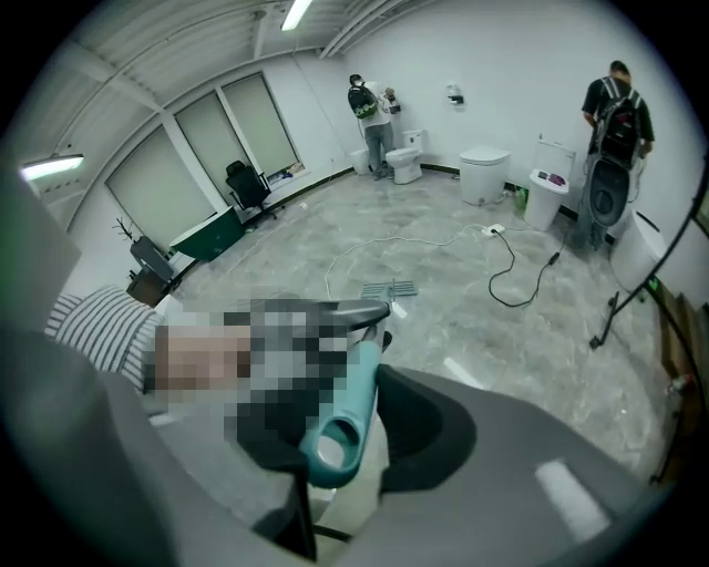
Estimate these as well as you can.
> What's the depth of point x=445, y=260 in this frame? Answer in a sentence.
The z-distance from the camera to point x=445, y=260 is 1.062 meters.
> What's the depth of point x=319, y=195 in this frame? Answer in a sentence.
The z-distance from the camera to point x=319, y=195 is 2.664 meters.
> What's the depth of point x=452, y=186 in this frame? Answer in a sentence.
The z-distance from the camera to point x=452, y=186 is 1.778 meters.
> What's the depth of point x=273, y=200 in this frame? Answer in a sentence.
The z-distance from the camera to point x=273, y=200 is 2.904 meters.
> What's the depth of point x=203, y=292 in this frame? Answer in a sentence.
The z-distance from the camera to point x=203, y=292 is 1.727 meters.
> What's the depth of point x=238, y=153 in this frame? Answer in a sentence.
The z-distance from the camera to point x=238, y=153 is 2.203 meters.
